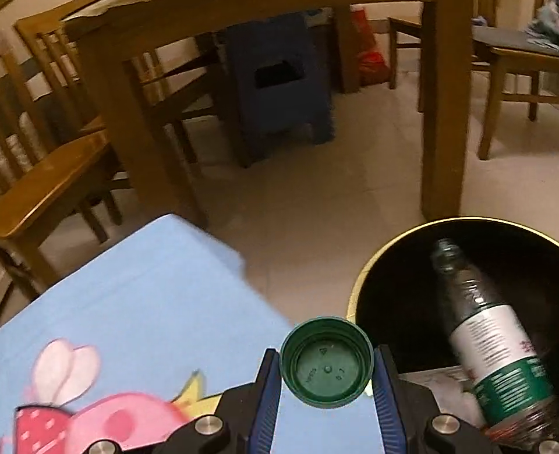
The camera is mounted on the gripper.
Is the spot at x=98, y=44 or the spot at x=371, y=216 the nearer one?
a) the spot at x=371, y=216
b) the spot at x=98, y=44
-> b
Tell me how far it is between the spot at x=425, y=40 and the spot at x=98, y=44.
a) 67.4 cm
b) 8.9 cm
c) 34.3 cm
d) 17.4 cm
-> a
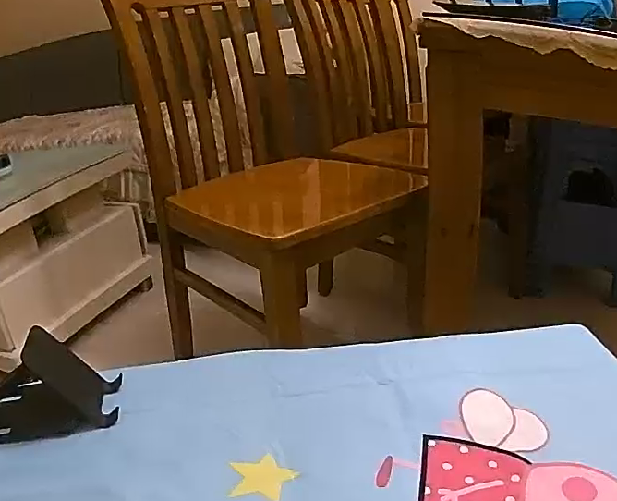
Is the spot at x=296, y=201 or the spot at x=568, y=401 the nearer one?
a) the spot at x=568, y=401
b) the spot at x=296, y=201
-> a
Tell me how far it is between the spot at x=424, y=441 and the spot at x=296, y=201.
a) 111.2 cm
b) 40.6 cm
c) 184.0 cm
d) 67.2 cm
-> d
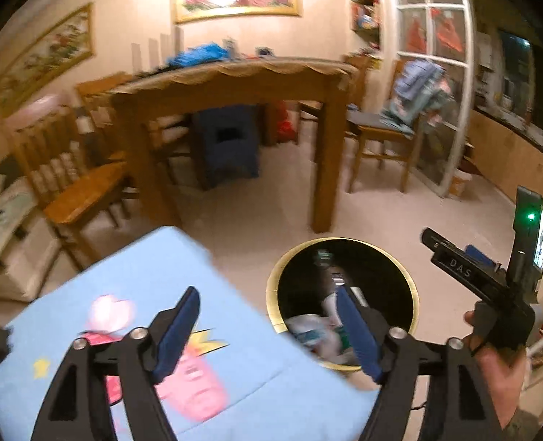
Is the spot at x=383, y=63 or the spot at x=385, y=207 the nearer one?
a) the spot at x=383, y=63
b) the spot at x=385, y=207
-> b
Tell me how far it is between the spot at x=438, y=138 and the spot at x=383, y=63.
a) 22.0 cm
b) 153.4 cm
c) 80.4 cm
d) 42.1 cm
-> c
